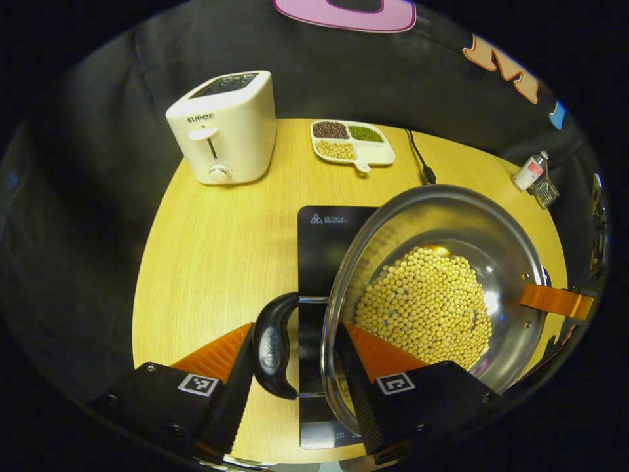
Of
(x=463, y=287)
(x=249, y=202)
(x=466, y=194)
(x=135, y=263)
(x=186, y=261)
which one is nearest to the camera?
(x=466, y=194)

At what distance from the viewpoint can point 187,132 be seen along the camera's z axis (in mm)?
197

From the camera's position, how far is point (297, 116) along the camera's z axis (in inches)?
15.67

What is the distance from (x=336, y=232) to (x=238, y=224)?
0.457ft

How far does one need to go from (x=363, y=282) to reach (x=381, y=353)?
0.287 feet

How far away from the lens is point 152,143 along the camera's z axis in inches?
13.29

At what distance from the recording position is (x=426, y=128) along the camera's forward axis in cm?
42.3

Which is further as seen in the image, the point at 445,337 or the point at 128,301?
the point at 128,301

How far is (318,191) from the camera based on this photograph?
1.041 ft

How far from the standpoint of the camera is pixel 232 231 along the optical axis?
0.883 feet

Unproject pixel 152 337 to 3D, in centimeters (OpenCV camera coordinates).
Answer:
(-20.7, 14.8, 17.9)

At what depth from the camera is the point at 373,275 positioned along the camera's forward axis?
18.6 centimetres

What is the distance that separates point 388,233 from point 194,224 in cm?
25.7

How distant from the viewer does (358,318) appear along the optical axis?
6.64 inches

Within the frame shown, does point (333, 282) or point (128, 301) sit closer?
point (333, 282)

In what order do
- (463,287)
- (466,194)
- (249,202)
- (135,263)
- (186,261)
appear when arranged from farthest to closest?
(135,263)
(249,202)
(186,261)
(463,287)
(466,194)

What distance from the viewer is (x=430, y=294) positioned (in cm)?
18.7

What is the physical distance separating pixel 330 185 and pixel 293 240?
0.12 m

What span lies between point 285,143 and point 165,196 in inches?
9.88

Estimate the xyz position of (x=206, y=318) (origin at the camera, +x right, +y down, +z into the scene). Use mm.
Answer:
(-127, 111, 208)

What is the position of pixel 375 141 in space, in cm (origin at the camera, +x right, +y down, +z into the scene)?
(13.0, -22.1, 38.2)

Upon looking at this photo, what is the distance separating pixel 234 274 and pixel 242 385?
17.9 centimetres

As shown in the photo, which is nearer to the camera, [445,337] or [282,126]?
[445,337]
